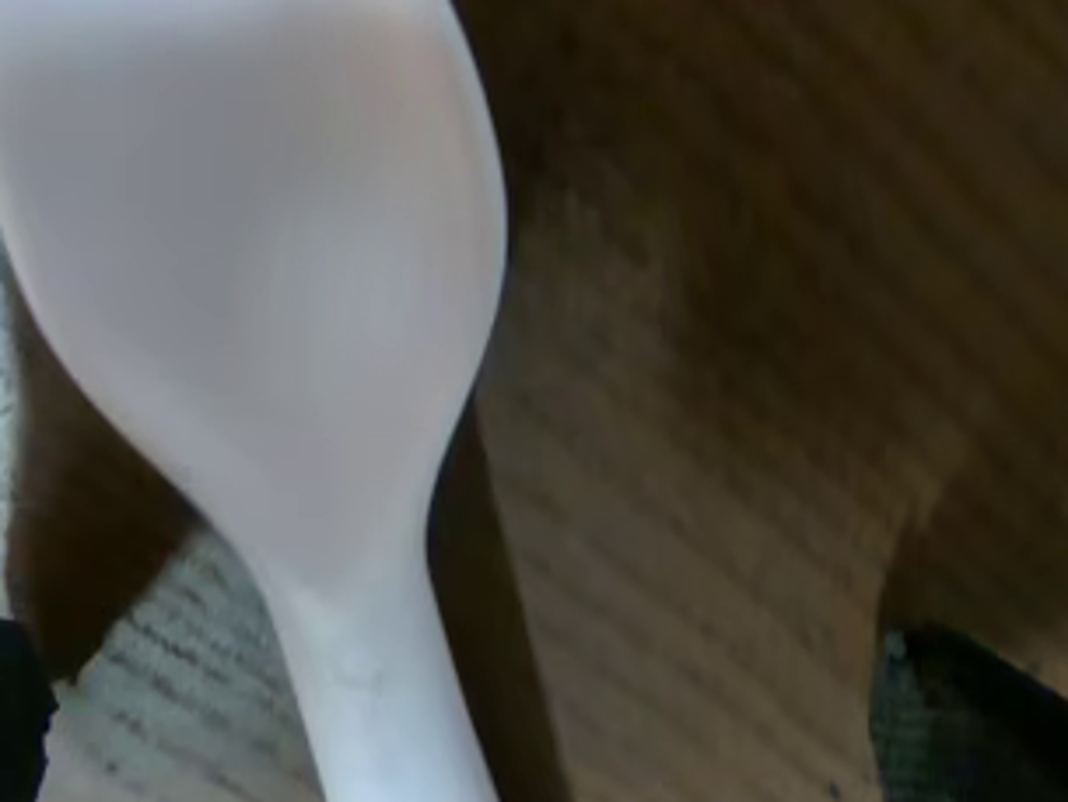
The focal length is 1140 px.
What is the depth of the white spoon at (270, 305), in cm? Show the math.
Physical size ≈ 3.1 cm
Opposite edges: (64, 361), (501, 244)
Size in pixels = sqrt((501 - 64)^2 + (361 - 244)^2) = 452 px
Depth = focal length * physical size / size in pixels = 1140 * 3.1 / 452 = 7.8 cm
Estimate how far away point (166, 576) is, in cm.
9.6
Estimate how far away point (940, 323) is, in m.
0.09
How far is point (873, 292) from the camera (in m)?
0.09
